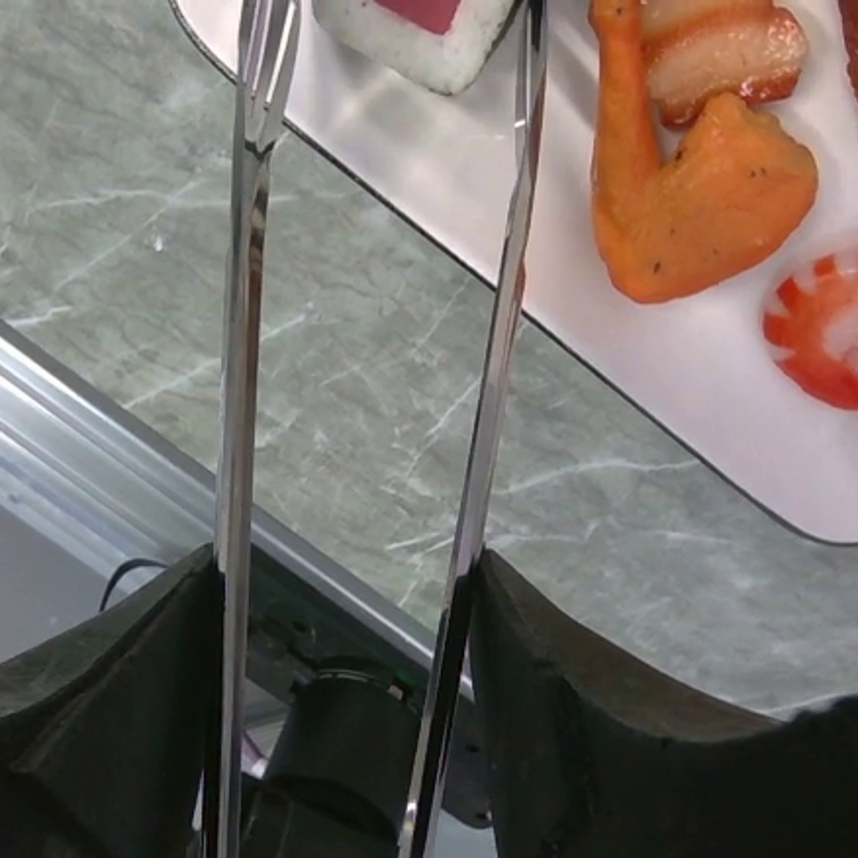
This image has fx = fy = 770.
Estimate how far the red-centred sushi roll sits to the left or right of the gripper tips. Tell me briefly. About 2 centimeters right.
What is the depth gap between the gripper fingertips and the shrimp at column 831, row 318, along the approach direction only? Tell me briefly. Something like 7 centimeters.
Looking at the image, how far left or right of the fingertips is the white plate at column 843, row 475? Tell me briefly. Roughly 14 centimeters right for the white plate.
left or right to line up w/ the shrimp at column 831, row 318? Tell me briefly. Right, I think.
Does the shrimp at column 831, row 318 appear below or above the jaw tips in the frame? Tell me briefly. The shrimp at column 831, row 318 appears above the jaw tips in the frame.
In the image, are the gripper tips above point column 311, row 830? Yes.
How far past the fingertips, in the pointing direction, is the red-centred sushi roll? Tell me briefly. Close to 10 centimeters.
